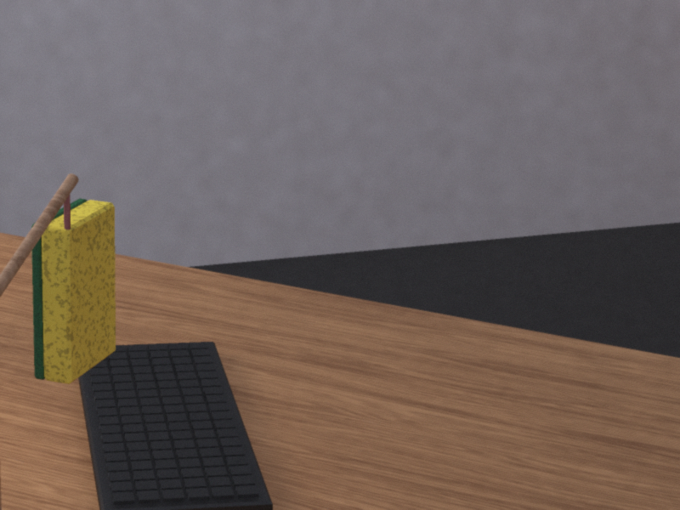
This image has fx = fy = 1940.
i need the depth for the point at (x=267, y=81)
Answer in a sentence. -> The picture puts the point at (x=267, y=81) at a depth of 16 ft.
How far is the sponge seen at (x=74, y=292) from me, looking through this camera? Answer in a sentence. -> In camera coordinates, the sponge seen at (x=74, y=292) has a depth of 4 ft.
What is the true 3D distance from the point at (x=538, y=17) to the point at (x=166, y=422)? Answer in a sentence. -> The distance separating the point at (x=538, y=17) and the point at (x=166, y=422) is roughly 12 ft.
6.7 ft: is the keyboard seen at (x=168, y=432) farther than that from the camera? -> No.
From where this photo was taken, how far away is the point at (x=538, y=17)? Answer in a sentence. -> The range from the camera to the point at (x=538, y=17) is 17 ft.
Of the point at (x=19, y=265) and the point at (x=319, y=46), which is a longer way from the camera? Answer in a sentence. -> As for the point at (x=19, y=265) and the point at (x=319, y=46), the farther away is the point at (x=319, y=46).
Which sits closer to the camera, the point at (x=166, y=422) or the point at (x=104, y=222), in this frame? Answer in a sentence. -> From the camera's viewpoint, the closer of the point at (x=166, y=422) and the point at (x=104, y=222) is the point at (x=104, y=222).
